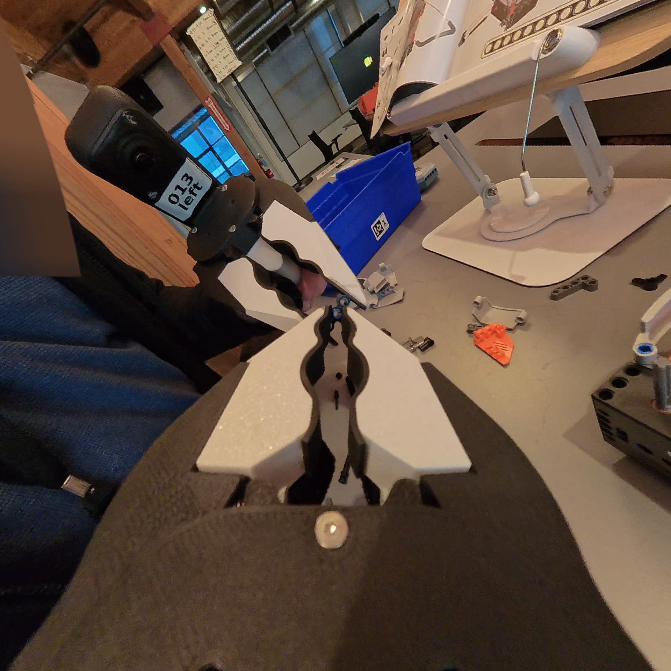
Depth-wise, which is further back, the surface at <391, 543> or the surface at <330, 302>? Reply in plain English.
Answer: The surface at <330, 302>, I'd say.
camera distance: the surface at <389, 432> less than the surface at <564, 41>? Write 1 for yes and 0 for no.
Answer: 1
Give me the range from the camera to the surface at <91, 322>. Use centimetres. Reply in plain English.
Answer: Depth: 26.1 centimetres.
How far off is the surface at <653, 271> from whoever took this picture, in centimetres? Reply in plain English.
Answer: I'd say 22.7 centimetres.
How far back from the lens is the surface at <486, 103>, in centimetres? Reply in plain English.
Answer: Approximately 23.8 centimetres.
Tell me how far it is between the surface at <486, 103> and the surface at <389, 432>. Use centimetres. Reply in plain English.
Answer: The distance is about 29.9 centimetres.
